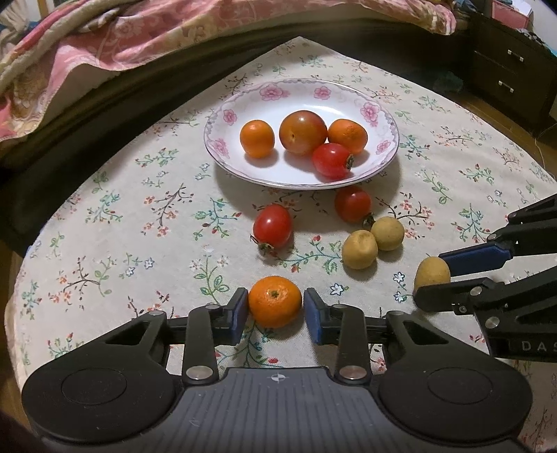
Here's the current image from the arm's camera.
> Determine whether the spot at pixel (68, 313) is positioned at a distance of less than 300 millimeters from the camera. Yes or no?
yes
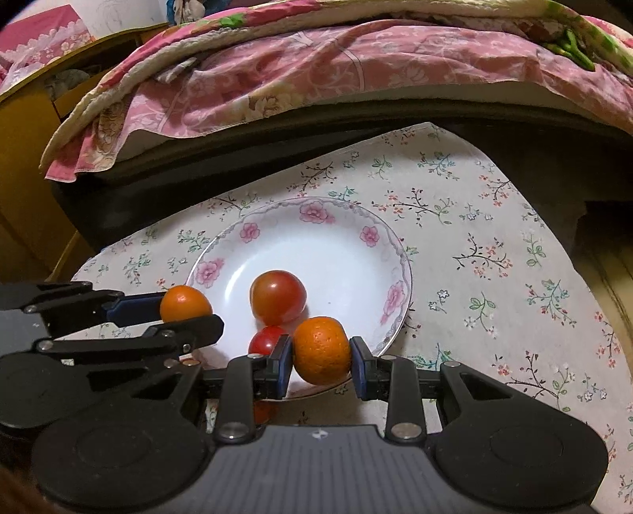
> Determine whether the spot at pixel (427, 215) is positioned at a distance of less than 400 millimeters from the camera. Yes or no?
yes
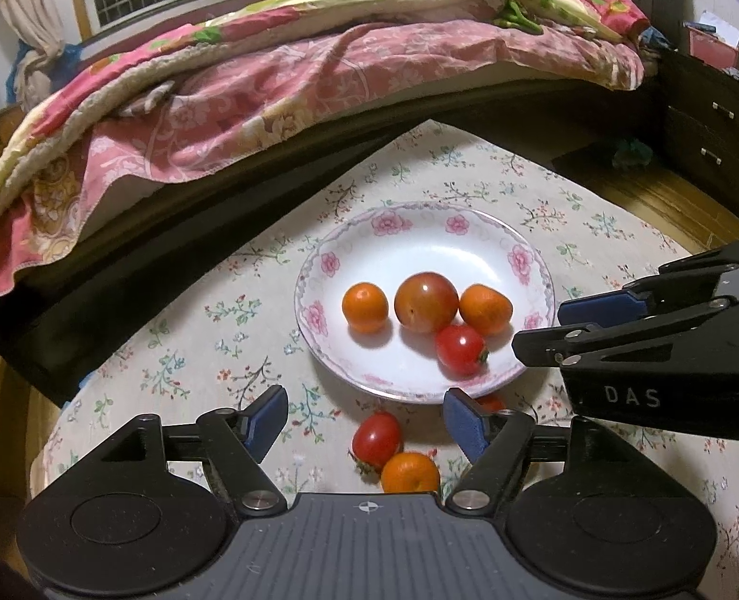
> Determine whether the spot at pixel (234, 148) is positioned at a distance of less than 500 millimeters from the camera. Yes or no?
yes
